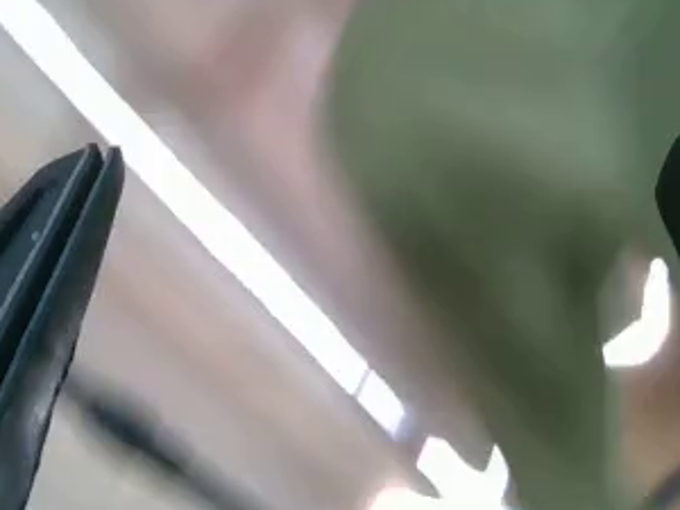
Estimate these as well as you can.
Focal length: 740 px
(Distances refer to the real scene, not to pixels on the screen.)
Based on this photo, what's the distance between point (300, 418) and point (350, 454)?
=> 117 millimetres
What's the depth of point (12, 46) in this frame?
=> 550 millimetres
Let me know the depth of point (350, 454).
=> 991 millimetres
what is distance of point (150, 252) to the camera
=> 702 millimetres
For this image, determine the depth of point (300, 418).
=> 914 millimetres
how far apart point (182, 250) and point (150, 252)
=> 30 millimetres
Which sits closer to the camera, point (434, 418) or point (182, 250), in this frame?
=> point (182, 250)
